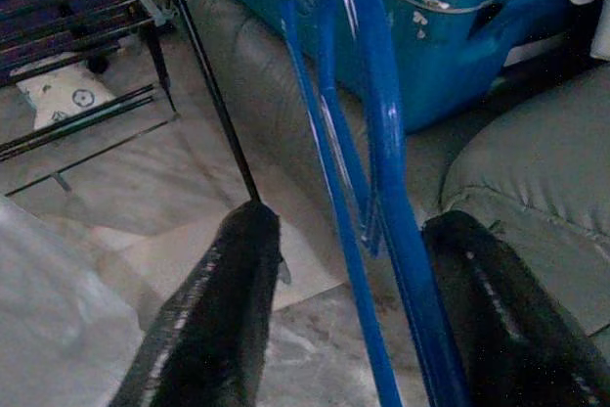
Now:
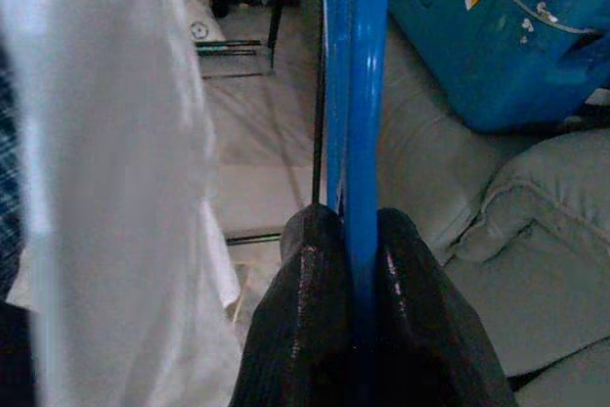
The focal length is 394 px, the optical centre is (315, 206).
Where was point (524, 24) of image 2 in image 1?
[415, 18]
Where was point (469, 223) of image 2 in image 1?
hidden
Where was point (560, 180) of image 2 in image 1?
[516, 178]
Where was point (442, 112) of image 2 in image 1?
[363, 121]
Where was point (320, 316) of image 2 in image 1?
on the gripper
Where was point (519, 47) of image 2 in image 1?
[418, 42]
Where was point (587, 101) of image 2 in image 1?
[505, 64]
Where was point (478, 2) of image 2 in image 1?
hidden
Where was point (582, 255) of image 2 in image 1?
[567, 249]
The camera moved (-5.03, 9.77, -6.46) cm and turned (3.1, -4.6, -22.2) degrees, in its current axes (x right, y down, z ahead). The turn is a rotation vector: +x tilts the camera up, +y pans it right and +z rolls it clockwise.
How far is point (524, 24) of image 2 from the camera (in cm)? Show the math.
Match in image 1: (415, 18)
Lens distortion: small
Corrected for the turn = (415, 18) rotated by (-3.1, 4.6, 22.2) degrees = (507, 95)
Parallax in y = 95 − 24 = 71 px
Pixels from centre = 95 − 206 = -111 px
Depth = (focal length × move down − pixels from centre × move ahead) / parallax = (394 × 9.77 − (-111) × (-6.46)) / 71 = (3849.38 − 717.06) / 71 = 3132.32 / 71 = 44.1 cm
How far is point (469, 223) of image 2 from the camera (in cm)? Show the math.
Match in image 1: hidden, so can't triangulate
Estimated depth ≈ 54.3 cm
